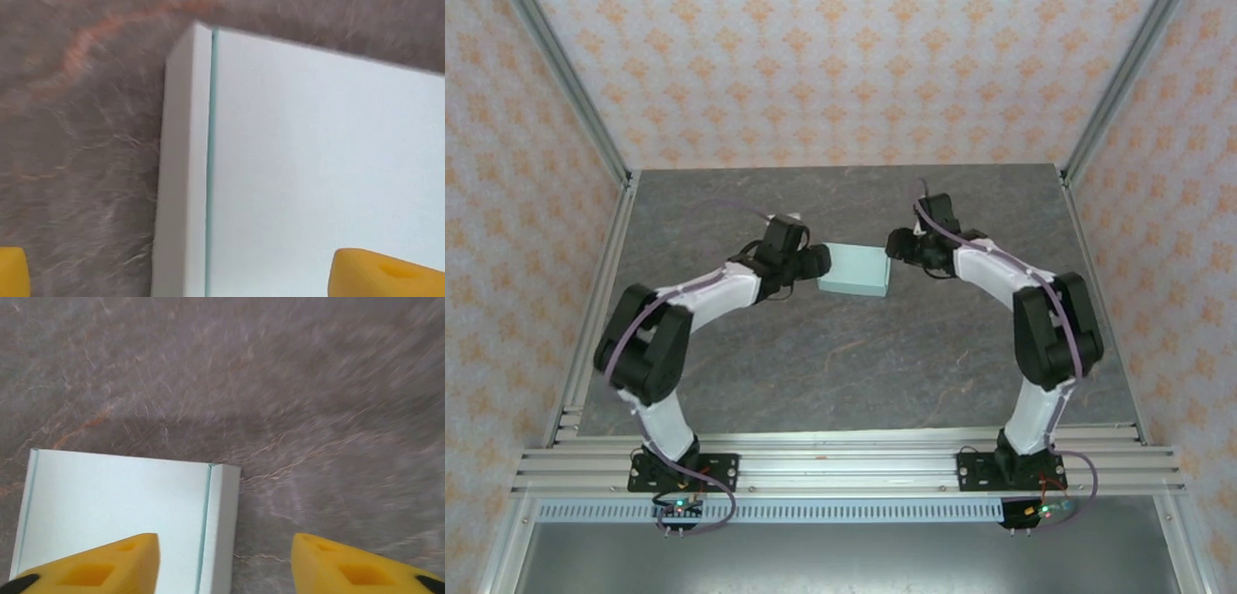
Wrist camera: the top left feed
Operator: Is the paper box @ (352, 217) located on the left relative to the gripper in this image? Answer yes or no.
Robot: No.
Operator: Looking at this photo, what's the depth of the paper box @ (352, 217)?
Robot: 15.9 centimetres.
